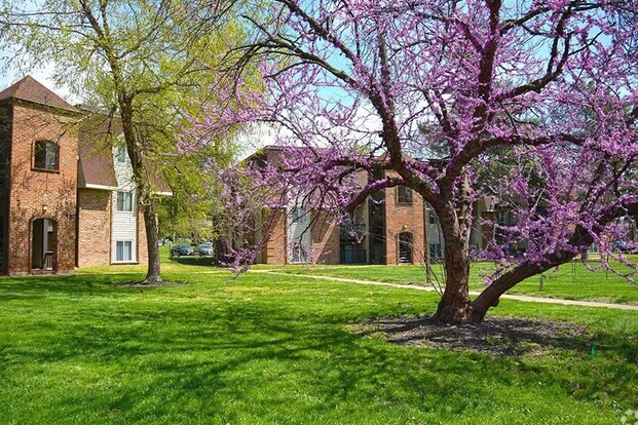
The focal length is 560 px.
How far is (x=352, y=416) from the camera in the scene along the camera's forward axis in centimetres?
497

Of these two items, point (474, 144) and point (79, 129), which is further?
point (79, 129)

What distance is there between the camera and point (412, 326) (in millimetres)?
8931

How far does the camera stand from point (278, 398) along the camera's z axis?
5399 millimetres

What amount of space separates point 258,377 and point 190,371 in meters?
0.84

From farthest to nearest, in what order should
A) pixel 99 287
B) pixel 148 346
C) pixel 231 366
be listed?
1. pixel 99 287
2. pixel 148 346
3. pixel 231 366

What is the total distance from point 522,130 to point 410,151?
172cm

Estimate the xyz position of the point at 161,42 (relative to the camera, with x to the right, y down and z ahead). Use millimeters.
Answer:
(-3358, -3632, 11949)

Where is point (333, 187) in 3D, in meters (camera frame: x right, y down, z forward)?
(0.23, -0.41, 9.06)

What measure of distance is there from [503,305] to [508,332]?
378cm

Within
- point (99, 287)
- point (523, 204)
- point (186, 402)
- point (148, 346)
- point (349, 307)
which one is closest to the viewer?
point (186, 402)

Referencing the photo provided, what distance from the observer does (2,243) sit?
23394 millimetres

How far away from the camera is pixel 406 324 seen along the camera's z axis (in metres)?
9.20

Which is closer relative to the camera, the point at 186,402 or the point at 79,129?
the point at 186,402

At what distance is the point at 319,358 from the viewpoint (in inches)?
273

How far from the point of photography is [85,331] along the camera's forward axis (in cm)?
889

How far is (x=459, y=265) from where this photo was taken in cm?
874

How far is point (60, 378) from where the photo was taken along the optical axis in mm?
6083

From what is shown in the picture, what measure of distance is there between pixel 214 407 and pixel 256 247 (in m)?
3.46

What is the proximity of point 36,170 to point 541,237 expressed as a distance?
2000 cm

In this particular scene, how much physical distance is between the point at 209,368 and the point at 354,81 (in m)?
4.18

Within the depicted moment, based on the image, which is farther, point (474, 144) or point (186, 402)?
point (474, 144)

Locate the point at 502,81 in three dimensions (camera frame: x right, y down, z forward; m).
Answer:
(2.76, -1.96, 8.41)
